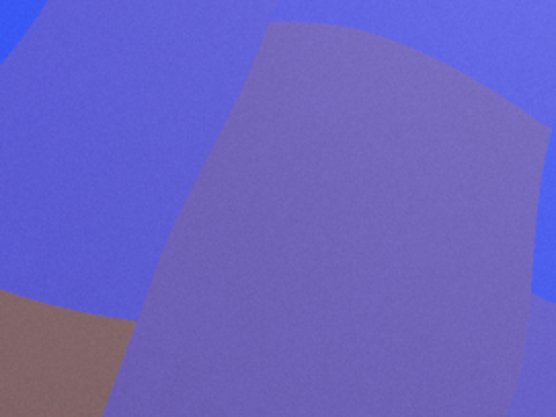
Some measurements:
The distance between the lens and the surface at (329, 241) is 223 mm.
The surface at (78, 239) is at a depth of 225 mm.
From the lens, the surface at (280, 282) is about 222 mm away.
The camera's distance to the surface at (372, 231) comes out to 223 mm.
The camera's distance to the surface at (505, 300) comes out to 220 mm.
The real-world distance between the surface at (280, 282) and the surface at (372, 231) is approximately 18 mm.
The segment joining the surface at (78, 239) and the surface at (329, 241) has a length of 43 mm.
